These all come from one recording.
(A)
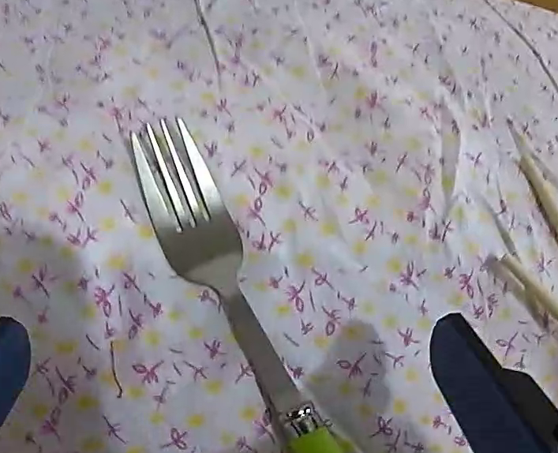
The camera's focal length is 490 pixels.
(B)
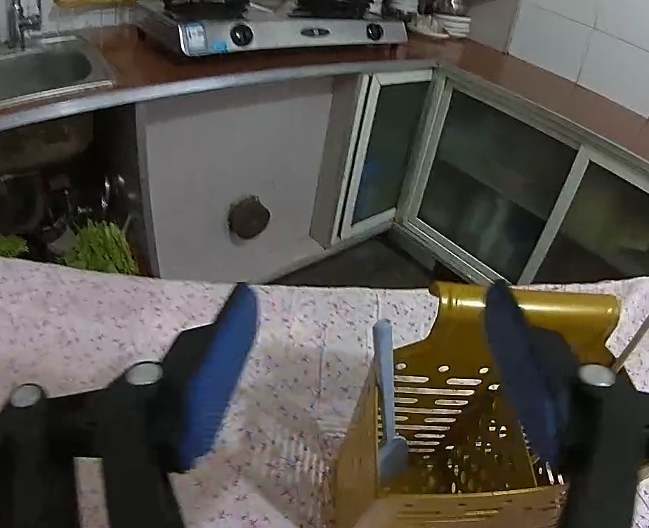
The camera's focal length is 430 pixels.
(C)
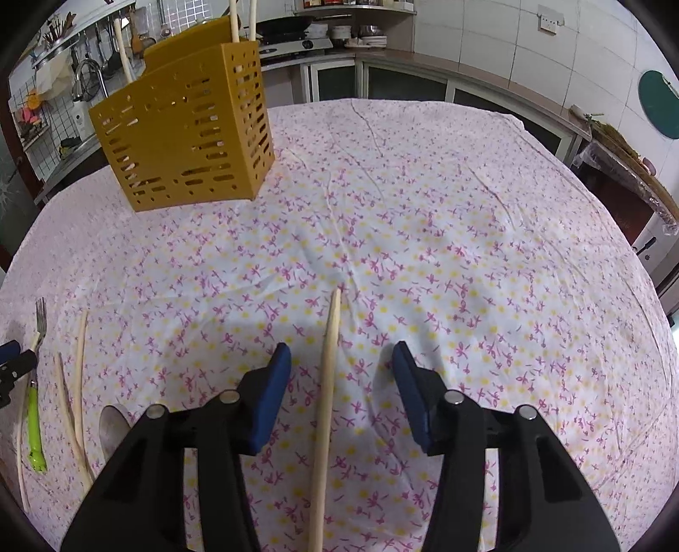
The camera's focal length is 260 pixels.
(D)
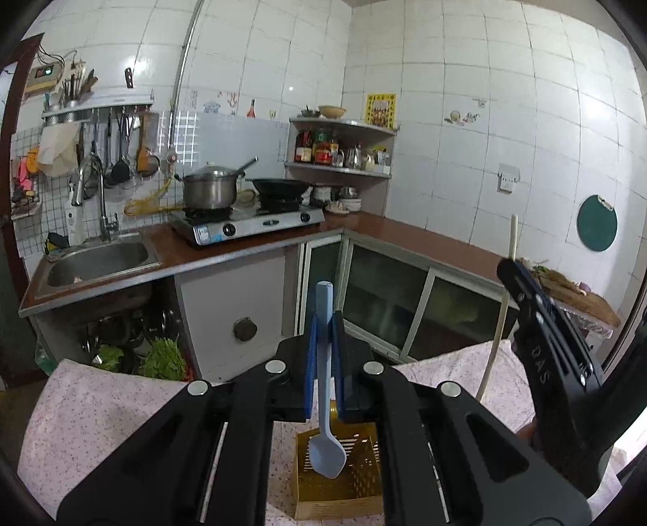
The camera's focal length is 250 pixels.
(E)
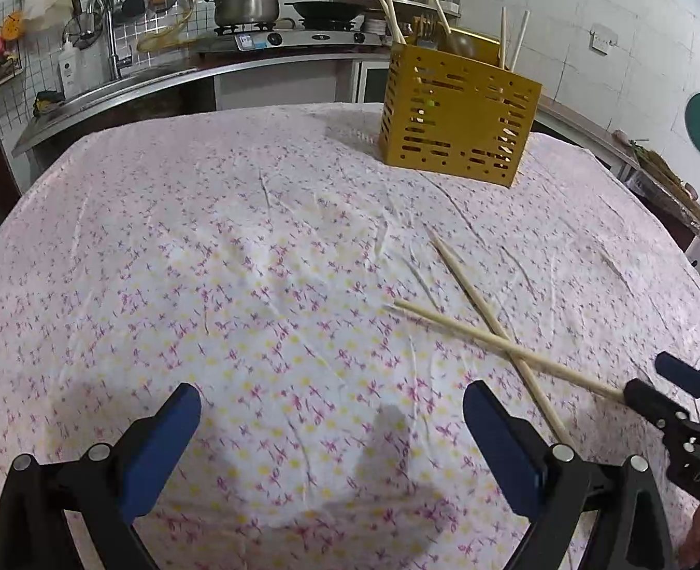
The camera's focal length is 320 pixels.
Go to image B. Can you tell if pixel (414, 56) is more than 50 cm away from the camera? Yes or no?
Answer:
Yes.
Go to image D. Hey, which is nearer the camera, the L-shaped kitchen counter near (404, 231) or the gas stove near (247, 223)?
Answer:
The gas stove.
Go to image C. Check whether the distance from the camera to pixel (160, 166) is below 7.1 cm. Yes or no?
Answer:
No.
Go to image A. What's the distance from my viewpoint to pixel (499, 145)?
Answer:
18.0 cm.
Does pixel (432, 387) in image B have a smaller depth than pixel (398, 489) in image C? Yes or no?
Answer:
No.
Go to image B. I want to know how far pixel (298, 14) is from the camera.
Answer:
98.3 cm.
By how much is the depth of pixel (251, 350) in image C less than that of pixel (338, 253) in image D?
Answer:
130.3 cm.
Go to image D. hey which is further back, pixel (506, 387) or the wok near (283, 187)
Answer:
The wok near (283, 187).
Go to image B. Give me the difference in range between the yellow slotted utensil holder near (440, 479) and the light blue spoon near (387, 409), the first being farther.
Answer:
10.1 cm.
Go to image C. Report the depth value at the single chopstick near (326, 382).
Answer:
11.7 cm.
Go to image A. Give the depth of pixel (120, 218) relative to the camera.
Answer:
14.3 cm.
